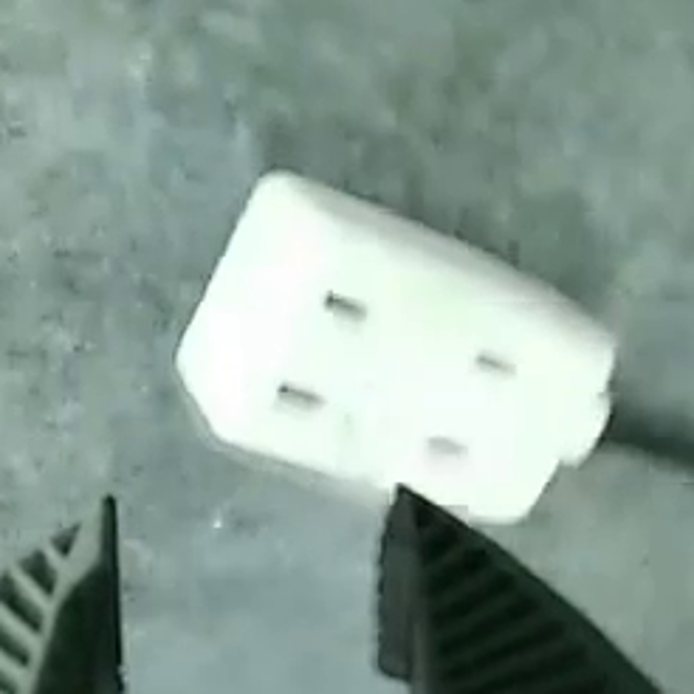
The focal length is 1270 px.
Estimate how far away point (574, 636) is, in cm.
10.3
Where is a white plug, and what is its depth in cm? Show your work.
Location: (365, 351)
Endpoints: (208, 285), (589, 450)
Span in pixels = √((589 - 208)² + (450 - 285)²) = 415 px
True span ≈ 5.6 cm
Depth = focal length · true span / span in pixels = 1270 · 5.6 / 415 = 17.1 cm
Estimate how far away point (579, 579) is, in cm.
19.1
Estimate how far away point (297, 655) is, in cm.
19.1
